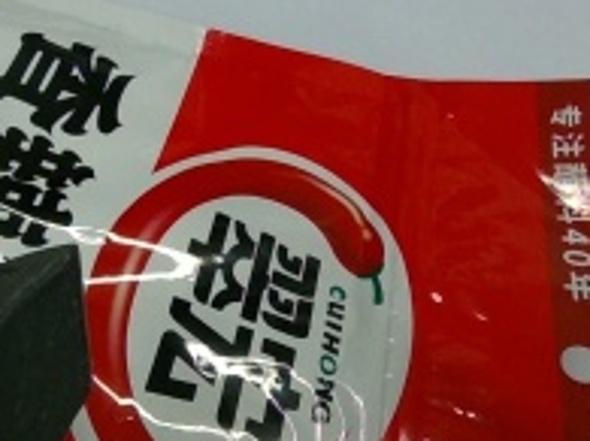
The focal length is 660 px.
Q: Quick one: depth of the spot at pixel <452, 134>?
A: 16.5cm
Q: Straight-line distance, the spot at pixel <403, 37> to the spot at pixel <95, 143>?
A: 9.8cm
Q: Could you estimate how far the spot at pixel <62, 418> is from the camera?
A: 8.3cm
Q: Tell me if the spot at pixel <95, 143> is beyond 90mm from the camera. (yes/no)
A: Yes
